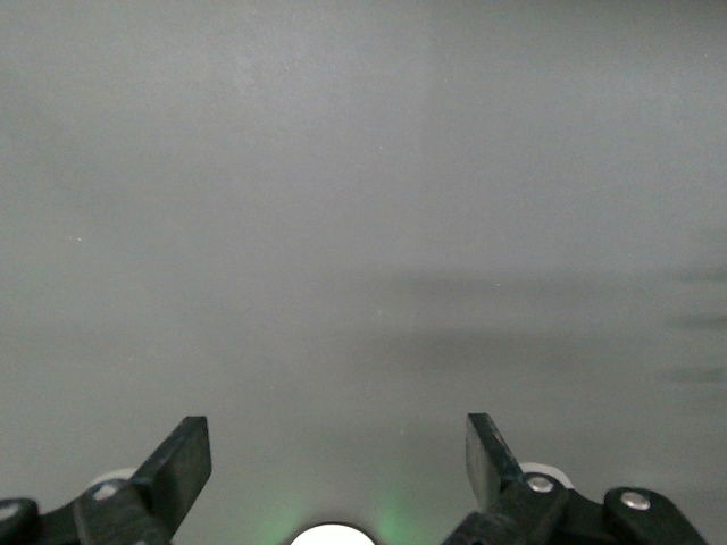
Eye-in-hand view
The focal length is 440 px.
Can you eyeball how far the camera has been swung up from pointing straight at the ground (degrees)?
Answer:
15
